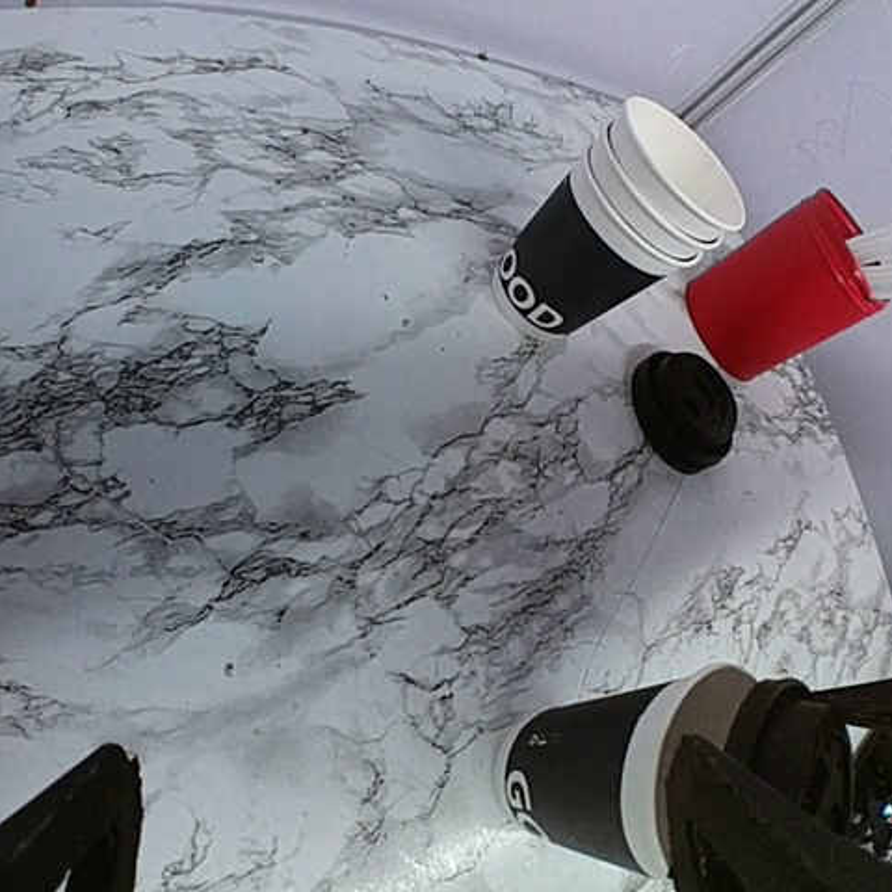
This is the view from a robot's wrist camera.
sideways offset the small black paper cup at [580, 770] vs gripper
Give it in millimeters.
68 mm right
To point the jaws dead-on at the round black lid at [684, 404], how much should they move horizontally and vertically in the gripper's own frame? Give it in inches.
7.6 in right and 1.7 in down
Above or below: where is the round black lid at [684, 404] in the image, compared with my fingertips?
above
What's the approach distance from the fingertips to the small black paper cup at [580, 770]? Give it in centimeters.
approx. 7.8 cm
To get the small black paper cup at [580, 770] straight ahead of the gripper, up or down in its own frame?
down
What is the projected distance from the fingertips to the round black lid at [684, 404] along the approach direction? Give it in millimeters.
approx. 309 mm
